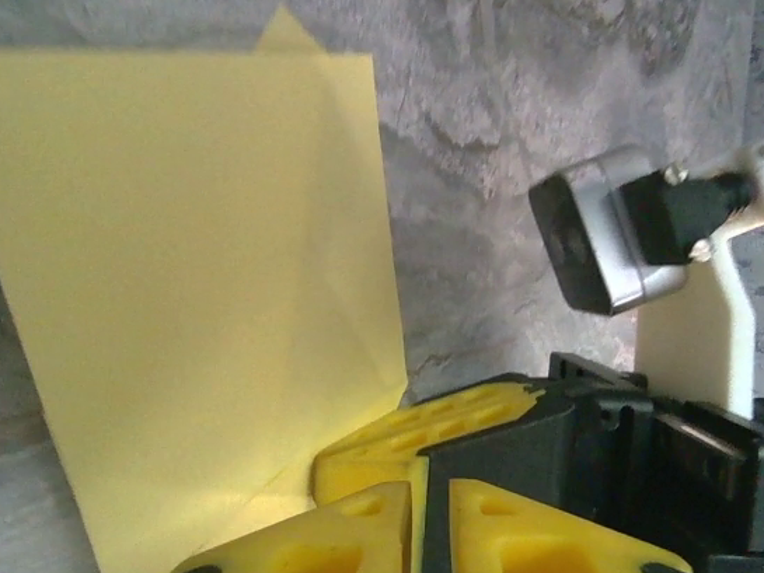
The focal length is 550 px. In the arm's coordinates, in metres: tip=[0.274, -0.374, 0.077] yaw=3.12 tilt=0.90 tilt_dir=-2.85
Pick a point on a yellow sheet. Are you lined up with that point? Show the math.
Yellow sheet: pixel (181, 208)
Where the gripper would land if lowered straight down: (237, 418)
Gap right in the picture ≈ -0.010 m
Gap up in the picture ≈ 0.050 m
Picture right, in the arm's axes = (cos(yaw), sin(yaw)) = (cos(3.12), sin(3.12)) = (-1.000, 0.022)
Picture up, in the arm's axes = (-sin(yaw), cos(yaw)) = (-0.022, -1.000)
Move = gap right × picture right + gap up × picture up = -0.010 × (-1.000, 0.022) + 0.050 × (-0.022, -1.000) = (0.009, -0.050) m
New position = tip + move = (0.274, -0.374) + (0.009, -0.050) = (0.283, -0.424) m
Distance to move = √(0.009² + (-0.050)²) = 0.051 m
Lined up (within 0.02 m)? 0.051 ≥ 0.02, so no
